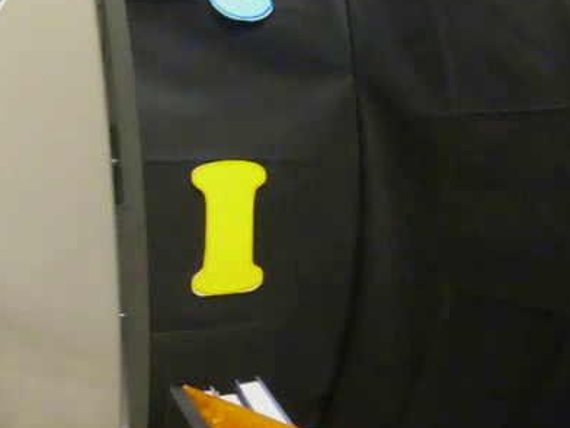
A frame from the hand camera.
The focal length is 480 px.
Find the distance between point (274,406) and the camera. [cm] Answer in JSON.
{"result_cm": 57.4}
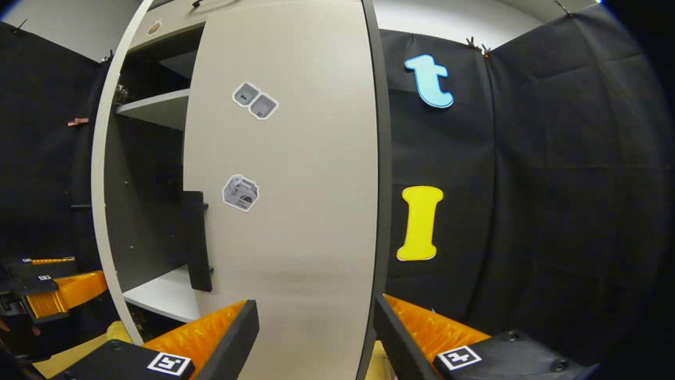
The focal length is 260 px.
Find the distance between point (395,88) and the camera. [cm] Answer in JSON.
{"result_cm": 89.5}
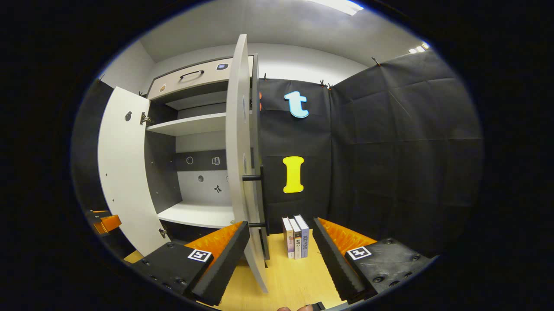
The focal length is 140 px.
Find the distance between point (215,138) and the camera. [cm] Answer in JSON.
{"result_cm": 70.1}
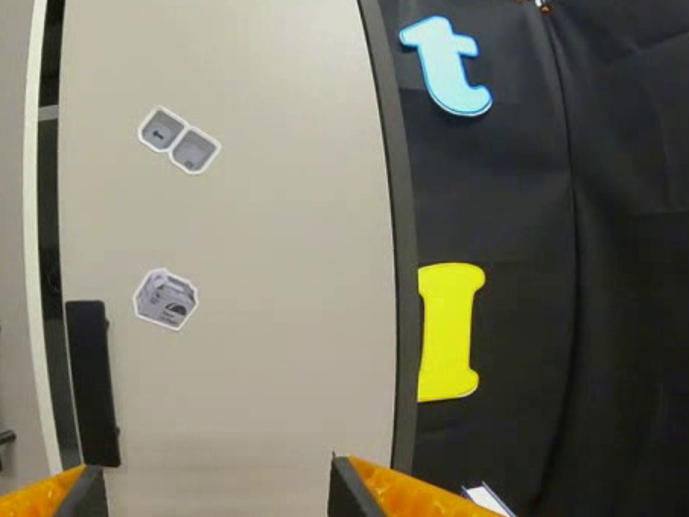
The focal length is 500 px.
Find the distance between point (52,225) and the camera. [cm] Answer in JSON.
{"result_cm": 30.9}
